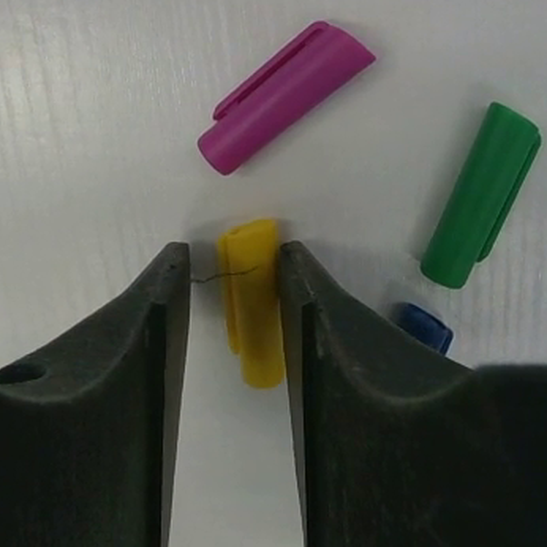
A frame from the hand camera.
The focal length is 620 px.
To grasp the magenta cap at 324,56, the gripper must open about 14 mm.
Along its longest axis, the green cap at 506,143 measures 41 mm.
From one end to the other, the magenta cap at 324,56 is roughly 40 mm.
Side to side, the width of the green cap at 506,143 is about 14 mm.
